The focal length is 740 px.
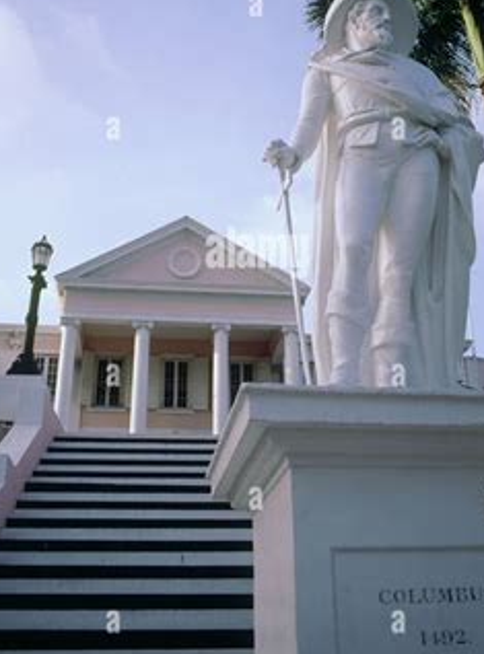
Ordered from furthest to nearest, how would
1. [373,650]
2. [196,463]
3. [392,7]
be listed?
[196,463] > [392,7] > [373,650]

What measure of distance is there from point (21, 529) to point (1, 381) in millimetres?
3609

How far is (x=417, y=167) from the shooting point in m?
3.44

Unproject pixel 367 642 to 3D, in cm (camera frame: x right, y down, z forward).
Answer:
(41, 103, 244)

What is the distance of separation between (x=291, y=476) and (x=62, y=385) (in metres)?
18.1

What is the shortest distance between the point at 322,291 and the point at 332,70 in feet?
3.72

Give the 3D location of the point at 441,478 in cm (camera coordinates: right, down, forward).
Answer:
(73, 55, 269)

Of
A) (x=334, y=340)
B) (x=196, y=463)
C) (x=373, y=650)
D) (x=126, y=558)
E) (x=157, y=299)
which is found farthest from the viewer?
(x=157, y=299)

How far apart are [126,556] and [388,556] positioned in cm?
500

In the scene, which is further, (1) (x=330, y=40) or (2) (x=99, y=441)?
(2) (x=99, y=441)

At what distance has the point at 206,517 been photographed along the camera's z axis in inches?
325

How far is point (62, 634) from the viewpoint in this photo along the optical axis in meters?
5.76

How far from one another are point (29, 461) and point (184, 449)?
2687 mm

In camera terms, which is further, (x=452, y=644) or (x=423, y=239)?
(x=423, y=239)

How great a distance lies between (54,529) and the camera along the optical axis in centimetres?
780

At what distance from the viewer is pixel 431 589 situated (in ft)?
8.33

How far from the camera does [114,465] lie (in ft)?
33.8

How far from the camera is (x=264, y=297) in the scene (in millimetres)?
21909

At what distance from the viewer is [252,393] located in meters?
2.52

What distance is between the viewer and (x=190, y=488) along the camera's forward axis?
9444 millimetres

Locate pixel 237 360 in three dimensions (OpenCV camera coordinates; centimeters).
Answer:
(-13, 108, 2390)

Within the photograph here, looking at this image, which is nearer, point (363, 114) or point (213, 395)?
point (363, 114)

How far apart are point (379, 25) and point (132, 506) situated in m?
6.44
